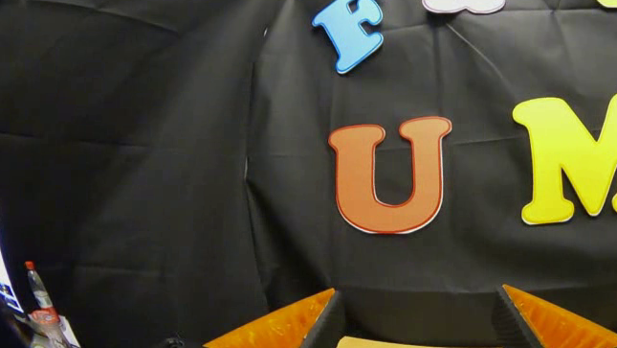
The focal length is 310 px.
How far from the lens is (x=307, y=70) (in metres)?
0.93

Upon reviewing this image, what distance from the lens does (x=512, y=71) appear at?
0.54 meters

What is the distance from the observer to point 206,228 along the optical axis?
777 mm

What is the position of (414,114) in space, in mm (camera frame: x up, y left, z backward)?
(162, -247, -681)

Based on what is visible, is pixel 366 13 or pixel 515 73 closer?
pixel 515 73

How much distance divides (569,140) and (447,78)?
0.34 meters

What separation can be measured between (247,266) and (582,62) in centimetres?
103.6

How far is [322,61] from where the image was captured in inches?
36.20

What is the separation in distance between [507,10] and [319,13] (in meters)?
0.65

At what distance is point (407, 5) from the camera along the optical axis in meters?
0.75

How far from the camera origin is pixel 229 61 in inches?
36.04

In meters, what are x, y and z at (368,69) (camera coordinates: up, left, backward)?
(0.331, -0.154, -0.802)

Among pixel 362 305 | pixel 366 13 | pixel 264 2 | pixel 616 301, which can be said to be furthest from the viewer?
pixel 264 2

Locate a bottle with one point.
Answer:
[38,292]

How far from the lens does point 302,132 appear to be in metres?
0.85

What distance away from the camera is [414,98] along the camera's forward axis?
69.3cm

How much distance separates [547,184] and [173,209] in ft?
2.80

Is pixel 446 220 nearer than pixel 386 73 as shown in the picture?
Yes
